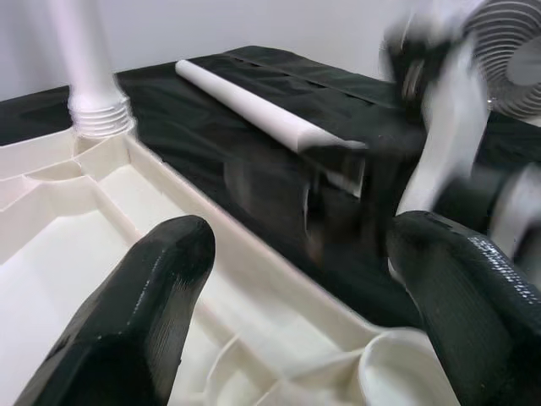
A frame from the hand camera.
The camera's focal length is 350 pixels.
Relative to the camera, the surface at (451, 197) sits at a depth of 0.147 meters.
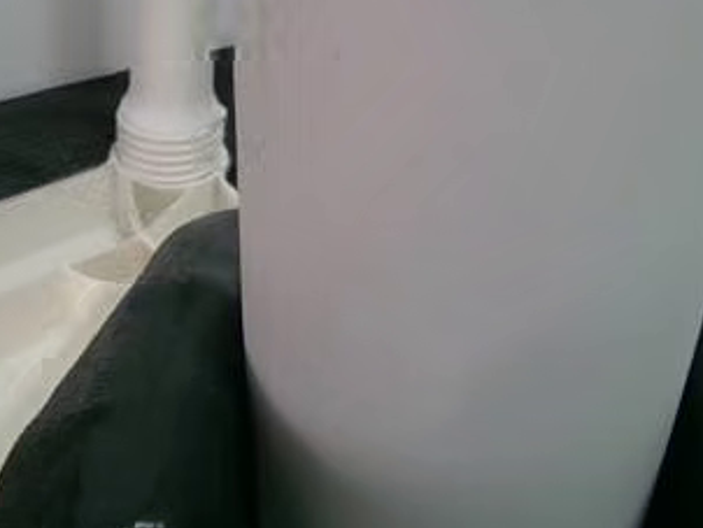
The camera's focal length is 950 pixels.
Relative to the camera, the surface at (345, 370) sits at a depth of 0.062 meters.
